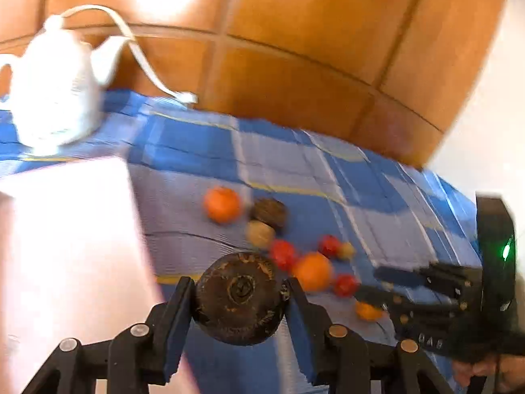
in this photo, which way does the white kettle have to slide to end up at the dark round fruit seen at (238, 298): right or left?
right
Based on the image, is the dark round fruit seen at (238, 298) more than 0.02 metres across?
Yes
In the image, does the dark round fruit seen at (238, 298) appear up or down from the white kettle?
down
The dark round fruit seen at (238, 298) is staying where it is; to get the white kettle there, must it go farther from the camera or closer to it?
closer
